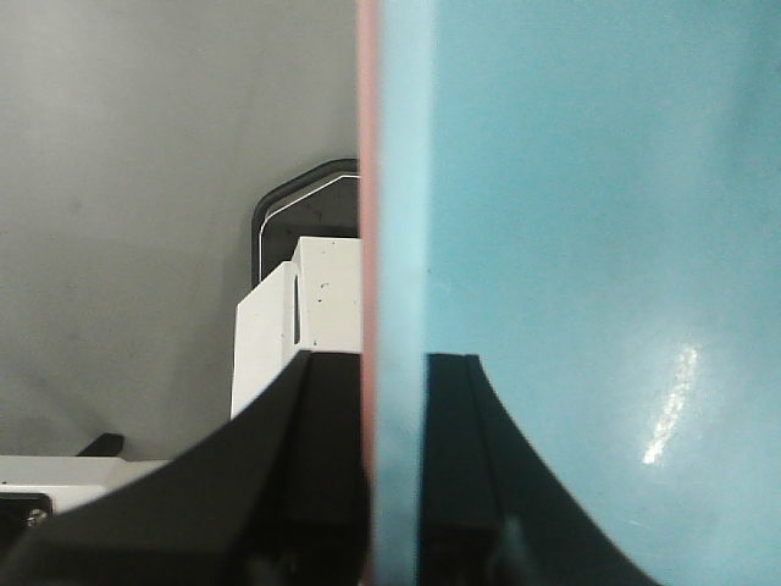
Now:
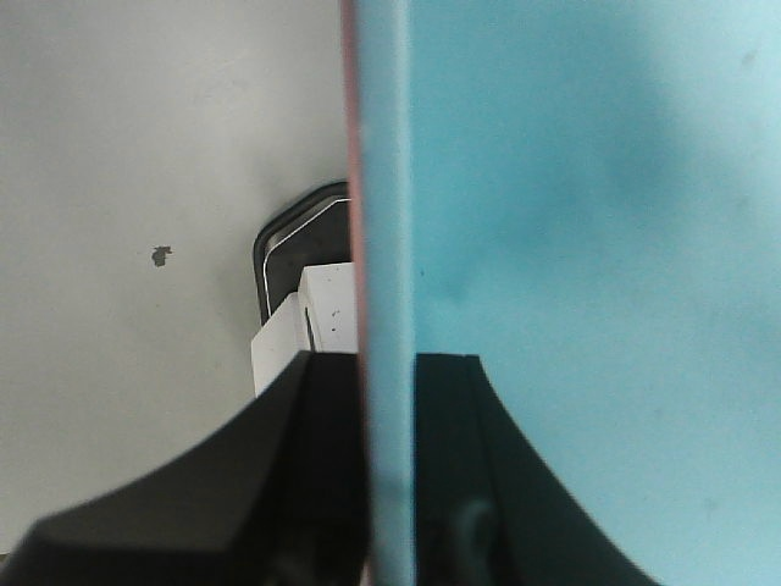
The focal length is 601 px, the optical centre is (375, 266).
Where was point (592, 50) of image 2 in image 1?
out of view
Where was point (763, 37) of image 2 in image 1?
out of view
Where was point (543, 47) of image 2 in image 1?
out of view
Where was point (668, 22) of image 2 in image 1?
out of view
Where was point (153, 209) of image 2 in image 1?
[156, 166]
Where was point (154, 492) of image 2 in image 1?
on the gripper
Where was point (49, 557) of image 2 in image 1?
on the gripper
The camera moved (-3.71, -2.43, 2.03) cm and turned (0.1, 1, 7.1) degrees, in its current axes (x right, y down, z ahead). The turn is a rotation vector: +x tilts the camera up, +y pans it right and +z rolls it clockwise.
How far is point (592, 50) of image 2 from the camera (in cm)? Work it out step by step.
Same point in image 1: out of view, so can't triangulate
Depth ≈ 15.8 cm
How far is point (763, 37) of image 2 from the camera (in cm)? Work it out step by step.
Same point in image 1: out of view, so can't triangulate
Depth ≈ 16.1 cm
